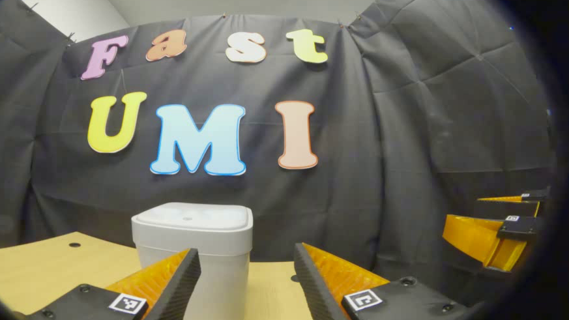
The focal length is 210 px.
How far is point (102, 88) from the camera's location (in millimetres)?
792

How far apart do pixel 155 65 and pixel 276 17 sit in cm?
86.5

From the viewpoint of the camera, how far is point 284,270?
0.718 meters

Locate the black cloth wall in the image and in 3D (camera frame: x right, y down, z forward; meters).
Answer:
(414,132), at (0.600, -0.134, 0.810)

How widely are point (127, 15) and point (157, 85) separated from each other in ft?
9.197

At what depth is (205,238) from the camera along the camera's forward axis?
295mm

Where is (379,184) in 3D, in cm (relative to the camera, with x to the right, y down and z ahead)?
(46.1, 13.1, 92.0)

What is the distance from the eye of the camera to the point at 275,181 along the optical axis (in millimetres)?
926

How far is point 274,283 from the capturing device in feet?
1.977

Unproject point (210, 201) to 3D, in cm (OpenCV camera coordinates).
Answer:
(-31.4, 20.5, 84.5)

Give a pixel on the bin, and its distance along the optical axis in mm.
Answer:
(218, 281), 299 mm

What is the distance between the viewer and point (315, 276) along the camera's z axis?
0.105 m

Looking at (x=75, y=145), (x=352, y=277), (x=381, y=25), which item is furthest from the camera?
(x=381, y=25)

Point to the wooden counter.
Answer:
(42, 259)

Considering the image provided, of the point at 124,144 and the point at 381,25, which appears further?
the point at 381,25

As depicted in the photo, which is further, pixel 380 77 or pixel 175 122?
pixel 380 77

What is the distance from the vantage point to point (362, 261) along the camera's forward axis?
85.2 cm

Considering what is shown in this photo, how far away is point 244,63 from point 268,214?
0.874 m

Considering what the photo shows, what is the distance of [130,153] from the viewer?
79.1cm

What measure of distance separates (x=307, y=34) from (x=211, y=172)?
111.1 cm
